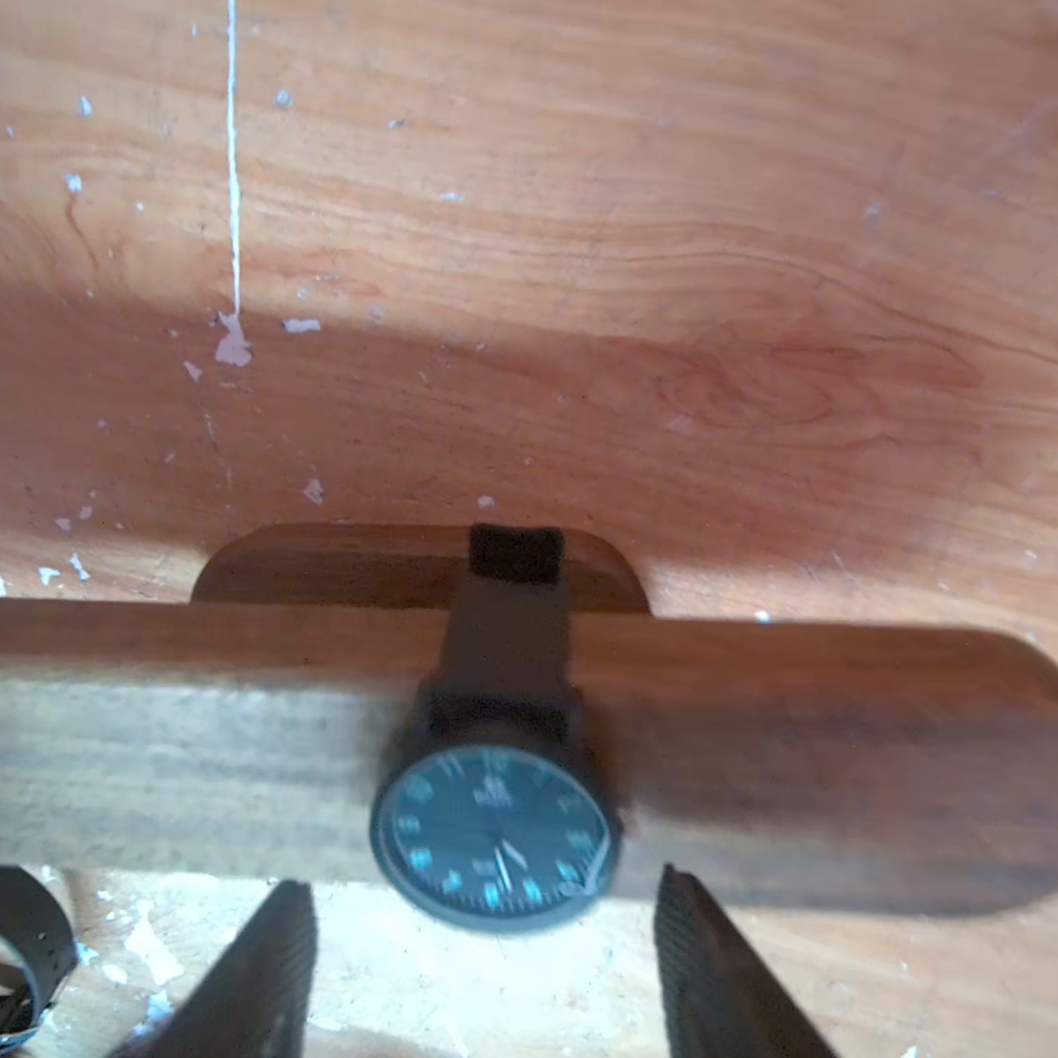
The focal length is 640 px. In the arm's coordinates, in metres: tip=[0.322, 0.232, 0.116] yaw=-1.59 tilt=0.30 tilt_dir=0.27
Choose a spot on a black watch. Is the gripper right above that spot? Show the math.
Black watch: at (494, 837)
Where the gripper would land: (499, 870)
Error right in the image ≈ -0.001 m
Error up in the image ≈ 0.007 m
Image right, in the arm's axes = (cos(yaw), sin(yaw)) = (cos(-1.59), sin(-1.59)) = (-0.019, -1.000)
Image up, in the arm's axes = (-sin(yaw), cos(yaw)) = (1.000, -0.019)
Move = error right × image right + error up × image up = -0.001 × (-0.019, -1.000) + 0.007 × (1.000, -0.019) = (0.007, 0.001) m
New position = tip + move = (0.322, 0.232) + (0.007, 0.001) = (0.329, 0.233) m
Length of the move = √(0.007² + 0.001²) = 0.007 m
Lined up (within 0.02 m)? 0.007 < 0.02, so yes
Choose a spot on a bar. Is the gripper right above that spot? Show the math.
Bar: at (89, 745)
Where the gripper would land: (499, 870)
Error right in the image ≈ -0.072 m
Error up in the image ≈ 0.016 m
Image right, in the arm's axes = (cos(yaw), sin(yaw)) = (cos(-1.59), sin(-1.59)) = (-0.019, -1.000)
Image up, in the arm's axes = (-sin(yaw), cos(yaw)) = (1.000, -0.019)
Move = error right × image right + error up × image up = -0.072 × (-0.019, -1.000) + 0.016 × (1.000, -0.019) = (0.017, 0.072) m
New position = tip + move = (0.322, 0.232) + (0.017, 0.072) = (0.339, 0.304) m
Length of the move = √(0.017² + 0.072²) = 0.074 m
Lined up (within 0.02 m)? 0.074 ≥ 0.02, so no
